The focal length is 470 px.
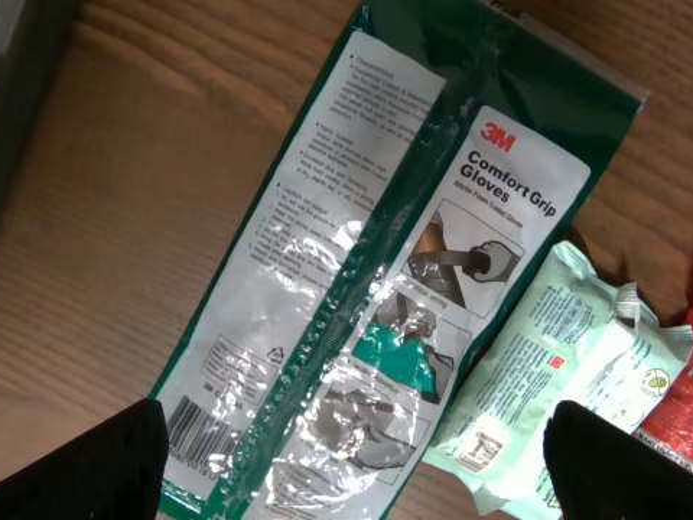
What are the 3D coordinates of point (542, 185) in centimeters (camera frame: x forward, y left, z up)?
(21.4, -9.0, 3.4)

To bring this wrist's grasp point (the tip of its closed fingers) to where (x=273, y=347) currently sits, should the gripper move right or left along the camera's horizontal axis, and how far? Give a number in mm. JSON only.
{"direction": "left", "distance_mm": 36}

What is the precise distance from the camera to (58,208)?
0.24 meters

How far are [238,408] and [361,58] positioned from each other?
17.8 cm

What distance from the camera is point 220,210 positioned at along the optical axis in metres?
0.24

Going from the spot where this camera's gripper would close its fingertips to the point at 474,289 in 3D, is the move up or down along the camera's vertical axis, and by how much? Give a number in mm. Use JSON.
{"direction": "up", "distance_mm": 20}

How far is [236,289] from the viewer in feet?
0.75

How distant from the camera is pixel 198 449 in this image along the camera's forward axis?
0.24 metres

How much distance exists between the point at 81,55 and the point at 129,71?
0.98 inches

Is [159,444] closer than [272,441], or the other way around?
[159,444]

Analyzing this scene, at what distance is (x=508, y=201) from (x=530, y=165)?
0.02 meters

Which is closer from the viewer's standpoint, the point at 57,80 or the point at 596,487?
the point at 596,487

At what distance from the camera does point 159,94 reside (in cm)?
23.2

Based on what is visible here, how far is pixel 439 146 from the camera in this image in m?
0.21

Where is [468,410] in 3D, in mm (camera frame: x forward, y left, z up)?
(223, -58, -72)

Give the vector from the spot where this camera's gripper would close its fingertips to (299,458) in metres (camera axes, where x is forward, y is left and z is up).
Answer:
(0.139, 0.024, -0.065)

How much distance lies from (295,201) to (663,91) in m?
0.18

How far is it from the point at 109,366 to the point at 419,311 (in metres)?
0.17

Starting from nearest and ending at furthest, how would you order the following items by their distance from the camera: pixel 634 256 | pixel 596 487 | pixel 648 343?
1. pixel 596 487
2. pixel 648 343
3. pixel 634 256

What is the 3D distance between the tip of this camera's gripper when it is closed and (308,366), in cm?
13.5

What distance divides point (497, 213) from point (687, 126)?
105mm

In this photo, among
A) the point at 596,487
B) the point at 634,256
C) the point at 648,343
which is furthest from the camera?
the point at 634,256

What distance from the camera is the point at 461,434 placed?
0.22 meters

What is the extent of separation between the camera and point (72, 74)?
233 millimetres

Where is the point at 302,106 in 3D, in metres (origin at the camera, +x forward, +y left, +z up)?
(0.226, 0.021, 0.074)

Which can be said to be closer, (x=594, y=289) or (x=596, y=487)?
(x=596, y=487)

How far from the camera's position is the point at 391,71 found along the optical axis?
21.5cm
